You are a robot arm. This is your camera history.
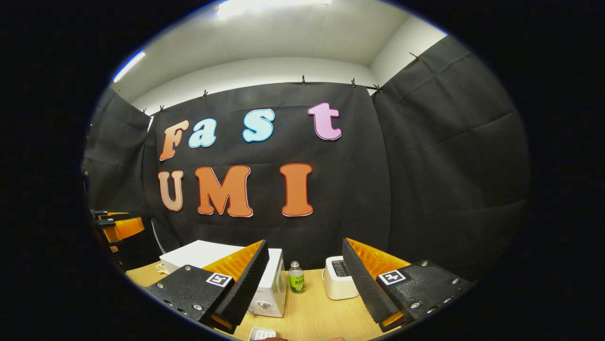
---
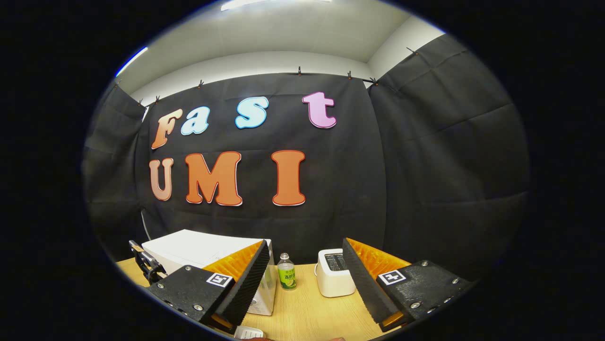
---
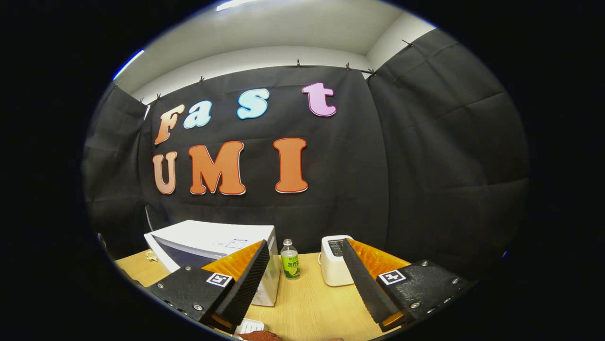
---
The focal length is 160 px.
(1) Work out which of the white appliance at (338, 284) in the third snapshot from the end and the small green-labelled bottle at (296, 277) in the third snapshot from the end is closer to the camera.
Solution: The white appliance
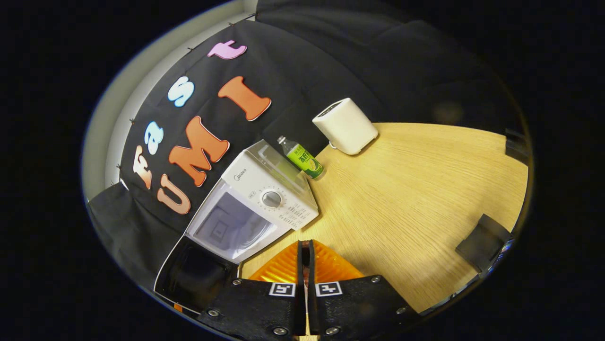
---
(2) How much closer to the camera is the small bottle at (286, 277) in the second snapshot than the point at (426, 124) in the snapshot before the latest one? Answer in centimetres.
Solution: 12.3 cm
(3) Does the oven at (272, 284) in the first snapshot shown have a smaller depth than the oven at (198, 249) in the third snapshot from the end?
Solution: Yes
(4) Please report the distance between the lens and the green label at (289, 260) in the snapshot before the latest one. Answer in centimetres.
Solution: 45.1 cm
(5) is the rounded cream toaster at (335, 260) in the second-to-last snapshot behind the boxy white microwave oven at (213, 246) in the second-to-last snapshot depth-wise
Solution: Yes
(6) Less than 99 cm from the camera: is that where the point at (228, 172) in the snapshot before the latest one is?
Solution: Yes
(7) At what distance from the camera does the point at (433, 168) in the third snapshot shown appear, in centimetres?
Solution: 52.7 cm
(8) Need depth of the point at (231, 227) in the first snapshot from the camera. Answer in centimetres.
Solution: 72.4 cm
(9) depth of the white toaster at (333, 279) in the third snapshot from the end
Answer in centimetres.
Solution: 34.3 cm
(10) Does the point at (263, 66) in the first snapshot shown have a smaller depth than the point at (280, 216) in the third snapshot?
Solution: No
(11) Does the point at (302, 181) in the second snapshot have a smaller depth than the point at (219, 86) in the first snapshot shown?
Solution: Yes
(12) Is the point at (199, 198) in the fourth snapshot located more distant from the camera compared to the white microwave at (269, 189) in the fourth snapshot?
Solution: Yes
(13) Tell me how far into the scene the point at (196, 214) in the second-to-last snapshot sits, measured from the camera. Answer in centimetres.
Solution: 68.8 cm
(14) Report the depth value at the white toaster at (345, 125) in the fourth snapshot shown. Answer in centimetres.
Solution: 38.0 cm
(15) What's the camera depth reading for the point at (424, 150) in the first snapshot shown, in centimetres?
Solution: 61.6 cm
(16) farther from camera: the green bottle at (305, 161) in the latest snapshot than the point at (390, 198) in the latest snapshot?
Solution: Yes
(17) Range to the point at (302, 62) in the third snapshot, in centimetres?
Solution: 93.7 cm
